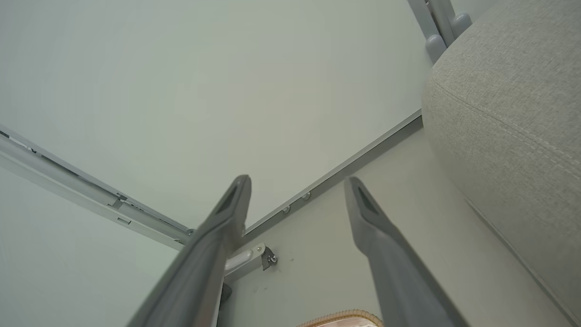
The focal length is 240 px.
Query: is pixel x=407, y=194 more distant from the lens than pixel x=168, y=180
Return a boolean.
Result: false
Query: Work out whether pixel x=144, y=202 or pixel x=459, y=136 is the more distant one.
Result: pixel x=144, y=202
Query: Which has the lower depth value, pixel x=161, y=148 or pixel x=525, y=55?
Result: pixel x=525, y=55
Query: depth from camera for pixel x=414, y=137
In cm, please.
Result: 70.7
Query: Using depth, how far is pixel x=168, y=180 from pixel x=525, y=55 in cm?
Result: 82.2
